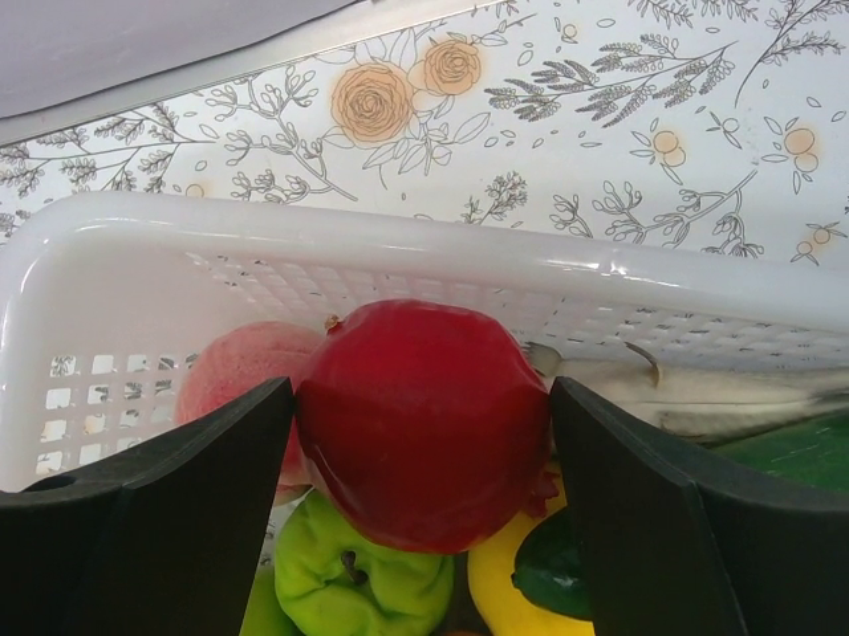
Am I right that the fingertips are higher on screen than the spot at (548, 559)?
Yes.
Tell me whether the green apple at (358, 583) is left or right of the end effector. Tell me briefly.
To center on the green apple at (358, 583), the arm must translate left.
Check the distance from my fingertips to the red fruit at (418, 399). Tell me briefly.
Measured at the fingertips, my distance to the red fruit at (418, 399) is 2.1 cm.
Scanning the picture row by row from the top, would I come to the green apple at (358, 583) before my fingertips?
No.
